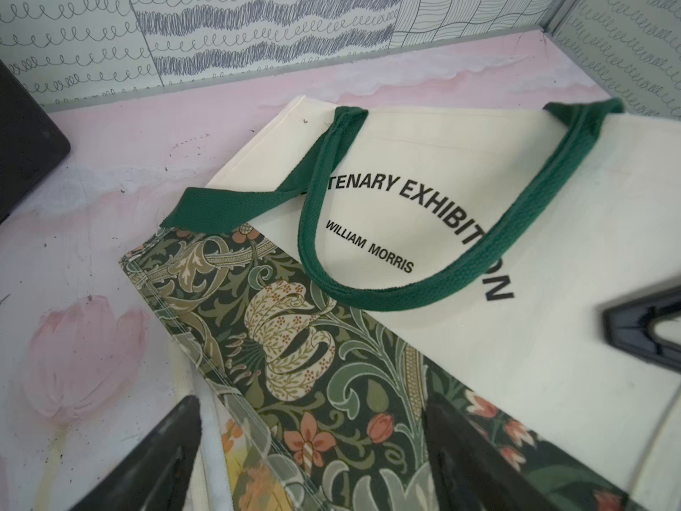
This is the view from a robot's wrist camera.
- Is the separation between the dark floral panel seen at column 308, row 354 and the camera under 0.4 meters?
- Yes.
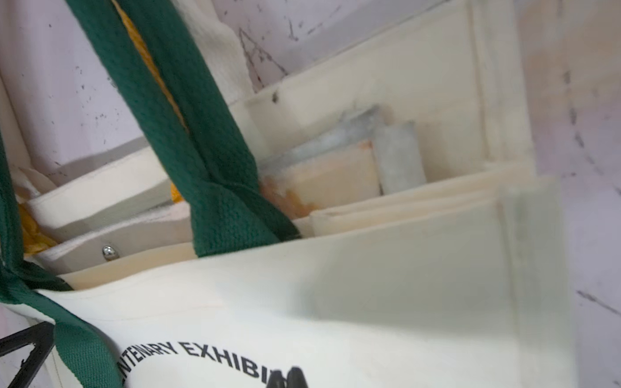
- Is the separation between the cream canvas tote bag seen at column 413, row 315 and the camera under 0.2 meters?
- Yes.
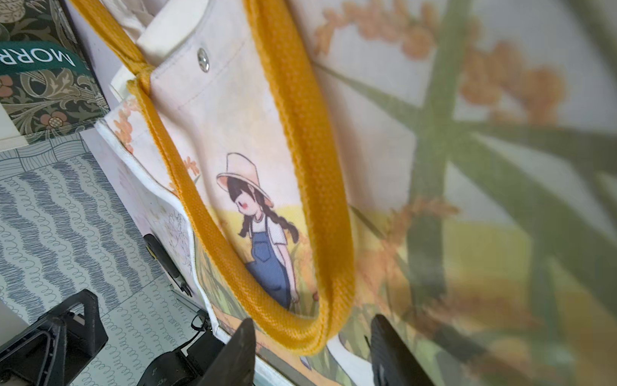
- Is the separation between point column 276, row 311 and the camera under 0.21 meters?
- Yes.
